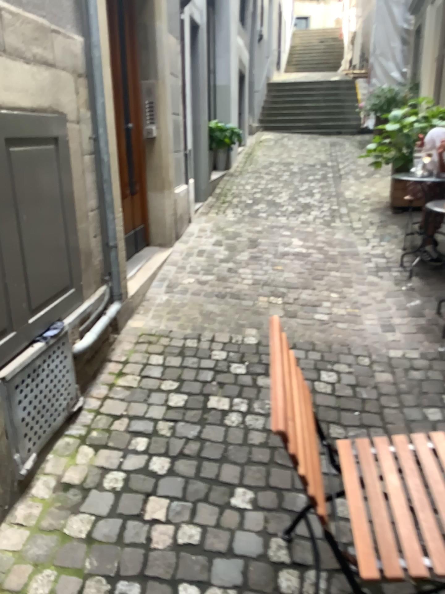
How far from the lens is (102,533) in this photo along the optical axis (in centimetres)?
164

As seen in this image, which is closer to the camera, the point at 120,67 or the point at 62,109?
the point at 62,109

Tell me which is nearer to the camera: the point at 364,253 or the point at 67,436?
the point at 67,436

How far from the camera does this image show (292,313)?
3170 millimetres

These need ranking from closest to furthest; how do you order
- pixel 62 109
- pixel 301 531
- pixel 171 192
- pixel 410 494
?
1. pixel 410 494
2. pixel 301 531
3. pixel 62 109
4. pixel 171 192

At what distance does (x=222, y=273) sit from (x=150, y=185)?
99cm

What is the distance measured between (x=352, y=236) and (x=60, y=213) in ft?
10.6

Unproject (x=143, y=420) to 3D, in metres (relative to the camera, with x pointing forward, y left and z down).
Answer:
(2.17, 0.35, 0.58)

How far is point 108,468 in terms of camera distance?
1.90 metres

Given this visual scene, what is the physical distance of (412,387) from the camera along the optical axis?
2430 mm

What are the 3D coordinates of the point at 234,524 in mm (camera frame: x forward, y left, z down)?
(1695, -44, 817)

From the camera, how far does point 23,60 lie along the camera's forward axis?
1.73m

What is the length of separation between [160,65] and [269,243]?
5.75 feet

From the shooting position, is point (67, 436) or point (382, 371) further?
point (382, 371)

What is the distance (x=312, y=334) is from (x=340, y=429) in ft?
2.83

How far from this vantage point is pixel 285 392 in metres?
1.11

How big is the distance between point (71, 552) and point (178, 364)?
3.74 feet

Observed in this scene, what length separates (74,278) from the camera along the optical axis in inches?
87.2

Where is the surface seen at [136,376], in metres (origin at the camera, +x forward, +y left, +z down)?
(2.47, 0.43, 0.44)

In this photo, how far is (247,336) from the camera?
2.87 meters

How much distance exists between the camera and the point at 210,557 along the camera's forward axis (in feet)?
5.17

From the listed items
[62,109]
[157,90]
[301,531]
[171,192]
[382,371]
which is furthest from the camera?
[171,192]

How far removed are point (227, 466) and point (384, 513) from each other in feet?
2.55
